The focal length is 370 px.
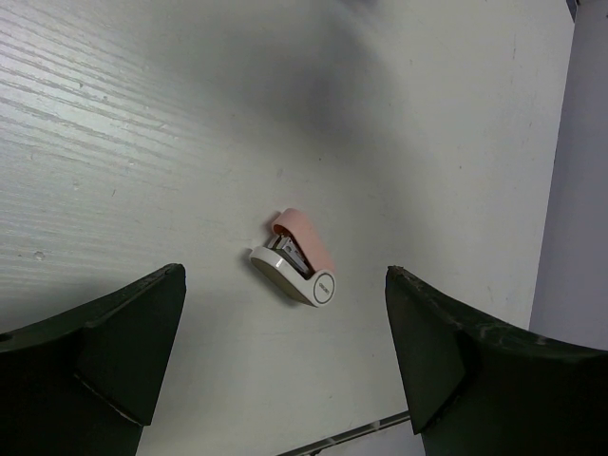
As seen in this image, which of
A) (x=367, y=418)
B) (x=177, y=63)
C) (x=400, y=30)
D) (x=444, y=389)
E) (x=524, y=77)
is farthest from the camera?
(x=524, y=77)

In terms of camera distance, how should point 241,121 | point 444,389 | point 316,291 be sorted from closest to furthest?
point 444,389 → point 241,121 → point 316,291

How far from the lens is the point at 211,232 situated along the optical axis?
0.22 m

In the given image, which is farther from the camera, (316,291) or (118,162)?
(316,291)

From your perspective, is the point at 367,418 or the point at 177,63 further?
the point at 367,418

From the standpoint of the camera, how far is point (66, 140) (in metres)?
0.17

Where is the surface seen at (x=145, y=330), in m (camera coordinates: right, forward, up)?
(-0.046, 0.113, -0.030)

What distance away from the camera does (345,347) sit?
0.32 meters

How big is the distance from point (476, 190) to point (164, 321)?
0.44m

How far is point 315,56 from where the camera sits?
0.26 metres

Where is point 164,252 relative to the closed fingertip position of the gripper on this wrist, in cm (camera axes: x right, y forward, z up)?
(-6.6, 5.2, 0.6)

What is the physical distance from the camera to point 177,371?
213 mm

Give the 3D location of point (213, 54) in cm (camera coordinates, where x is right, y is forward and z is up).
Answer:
(-4.7, 20.9, 10.0)

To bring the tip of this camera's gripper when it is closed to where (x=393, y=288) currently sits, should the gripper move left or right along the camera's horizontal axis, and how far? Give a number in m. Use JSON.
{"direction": "right", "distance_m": 0.040}

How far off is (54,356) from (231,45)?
19.6 cm

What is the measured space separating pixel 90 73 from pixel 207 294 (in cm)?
12.9

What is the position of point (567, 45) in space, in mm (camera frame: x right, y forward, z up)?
(496, 676, 341)

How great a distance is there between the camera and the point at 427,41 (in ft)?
1.16

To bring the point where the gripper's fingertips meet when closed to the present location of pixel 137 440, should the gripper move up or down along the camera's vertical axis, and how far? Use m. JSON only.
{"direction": "down", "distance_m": 0.045}

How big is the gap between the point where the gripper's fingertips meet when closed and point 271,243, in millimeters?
93

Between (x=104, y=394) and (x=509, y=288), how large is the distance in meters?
0.64

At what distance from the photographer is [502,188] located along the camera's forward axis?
0.53 m

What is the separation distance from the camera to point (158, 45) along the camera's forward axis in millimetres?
188

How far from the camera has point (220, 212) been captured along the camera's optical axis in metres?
0.22

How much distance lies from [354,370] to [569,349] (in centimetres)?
28.2

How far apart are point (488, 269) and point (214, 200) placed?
17.54 inches

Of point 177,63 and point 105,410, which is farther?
point 177,63
